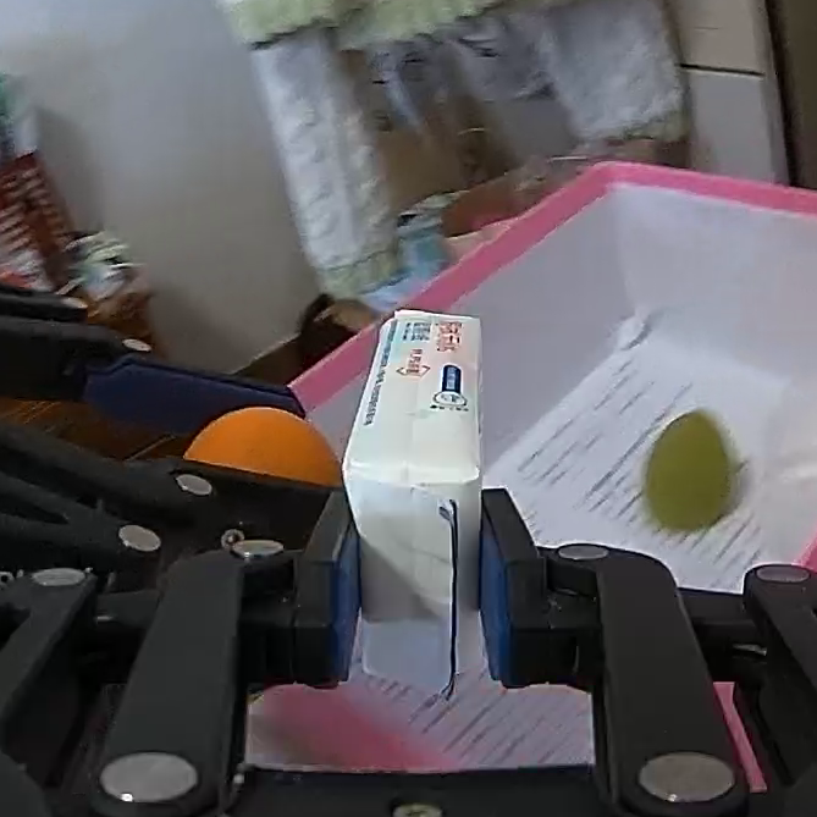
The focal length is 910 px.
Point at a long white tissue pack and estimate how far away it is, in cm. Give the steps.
Location: (417, 428)
Edges: (350, 501), (479, 500)
Size in pixels = sqrt((479 - 350)**2 + (501 - 500)**2) = 129 px
Physical size ~ 1.8 cm
Distance from the camera = focal length * physical size / size in pixels = 910 * 1.8 / 129 = 12.7 cm
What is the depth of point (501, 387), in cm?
43.5
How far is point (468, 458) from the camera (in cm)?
13.0
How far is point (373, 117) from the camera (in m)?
1.091
